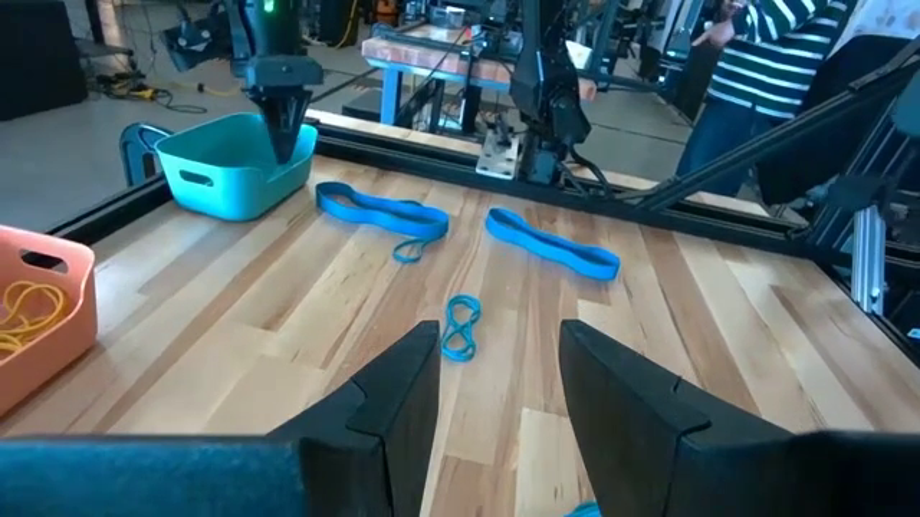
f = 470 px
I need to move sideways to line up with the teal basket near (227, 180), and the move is 21.9 cm left.
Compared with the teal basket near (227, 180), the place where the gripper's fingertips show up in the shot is lower.
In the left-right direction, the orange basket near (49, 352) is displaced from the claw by 23.8 cm left.
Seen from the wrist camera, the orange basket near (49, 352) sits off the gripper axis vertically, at 7.8 cm down.
